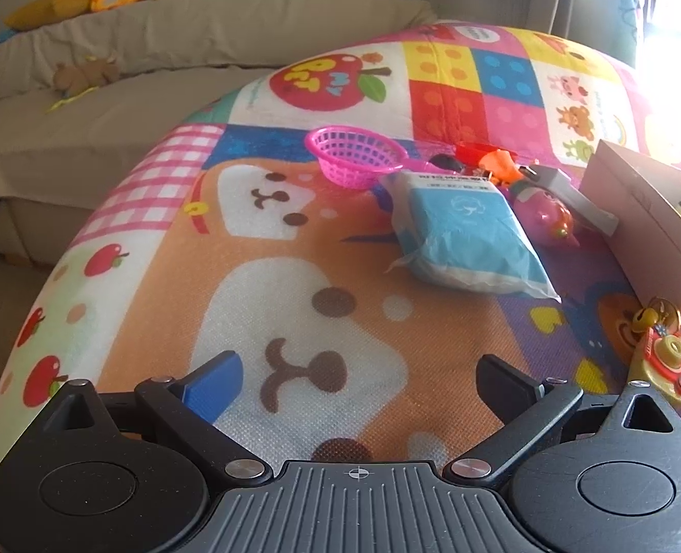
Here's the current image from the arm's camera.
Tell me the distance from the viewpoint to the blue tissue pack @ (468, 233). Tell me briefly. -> I'd estimate 185 mm.
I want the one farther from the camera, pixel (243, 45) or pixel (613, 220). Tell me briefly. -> Pixel (243, 45) is further away.
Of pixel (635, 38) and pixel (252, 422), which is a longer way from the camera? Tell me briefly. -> That would be pixel (635, 38).
